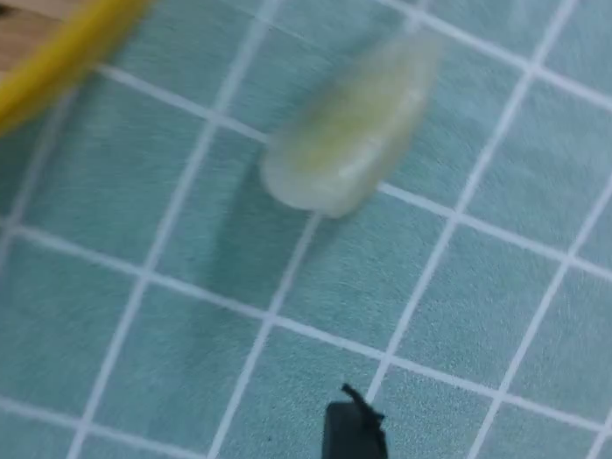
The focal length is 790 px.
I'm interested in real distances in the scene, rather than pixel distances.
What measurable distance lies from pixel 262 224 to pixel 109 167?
4.8cm

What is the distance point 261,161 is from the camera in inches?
9.17

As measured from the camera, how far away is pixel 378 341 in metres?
0.250

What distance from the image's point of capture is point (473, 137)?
24.9cm

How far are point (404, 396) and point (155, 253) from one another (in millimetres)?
92

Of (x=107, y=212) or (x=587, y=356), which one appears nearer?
(x=107, y=212)

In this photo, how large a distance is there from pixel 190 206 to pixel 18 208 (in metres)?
0.049

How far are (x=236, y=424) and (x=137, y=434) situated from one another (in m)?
0.030

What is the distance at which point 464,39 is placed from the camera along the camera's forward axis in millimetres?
246

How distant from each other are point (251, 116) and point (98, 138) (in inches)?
1.76

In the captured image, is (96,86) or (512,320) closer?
(96,86)

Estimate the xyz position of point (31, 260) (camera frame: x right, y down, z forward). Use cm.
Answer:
(-7.8, 0.9, 22.0)

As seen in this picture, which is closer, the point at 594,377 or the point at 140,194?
the point at 140,194

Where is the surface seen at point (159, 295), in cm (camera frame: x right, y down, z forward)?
(-4.3, 1.9, 22.9)

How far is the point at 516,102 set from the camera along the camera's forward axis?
25.1 centimetres

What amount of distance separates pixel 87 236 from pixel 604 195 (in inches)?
6.35

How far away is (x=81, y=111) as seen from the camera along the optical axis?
0.220m

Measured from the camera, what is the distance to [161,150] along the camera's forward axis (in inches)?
8.91

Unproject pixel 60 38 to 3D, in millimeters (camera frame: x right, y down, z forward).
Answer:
(-48, -38, 154)

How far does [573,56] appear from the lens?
254mm

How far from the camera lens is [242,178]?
23.2 centimetres
